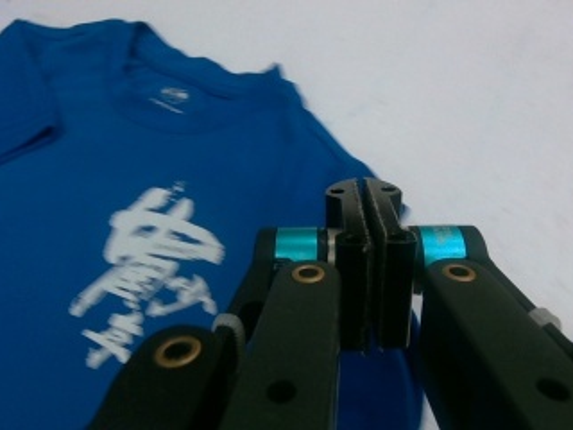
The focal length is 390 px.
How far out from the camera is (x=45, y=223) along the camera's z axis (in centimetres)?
22.0

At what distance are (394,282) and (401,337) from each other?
0.042 ft

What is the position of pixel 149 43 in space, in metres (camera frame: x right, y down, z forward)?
(-0.097, -0.122, 0.286)

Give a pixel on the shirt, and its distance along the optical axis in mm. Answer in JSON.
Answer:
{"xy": [29, 180], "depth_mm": 236}

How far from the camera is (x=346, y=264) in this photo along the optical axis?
0.08 metres

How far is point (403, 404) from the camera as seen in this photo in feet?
0.43

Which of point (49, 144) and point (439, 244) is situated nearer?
point (439, 244)

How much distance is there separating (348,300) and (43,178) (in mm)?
219

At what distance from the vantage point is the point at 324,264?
0.08 m

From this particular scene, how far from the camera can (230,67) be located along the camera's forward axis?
0.27m

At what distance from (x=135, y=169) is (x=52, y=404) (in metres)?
0.12

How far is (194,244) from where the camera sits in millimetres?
200

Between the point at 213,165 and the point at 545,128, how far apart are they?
0.19 metres

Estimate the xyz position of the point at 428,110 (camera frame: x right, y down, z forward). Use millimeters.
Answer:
(87, -64, 232)

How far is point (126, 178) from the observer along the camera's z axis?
0.748 ft

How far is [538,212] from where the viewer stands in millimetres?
188

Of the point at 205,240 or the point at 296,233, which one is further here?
the point at 205,240

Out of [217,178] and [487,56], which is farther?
[487,56]
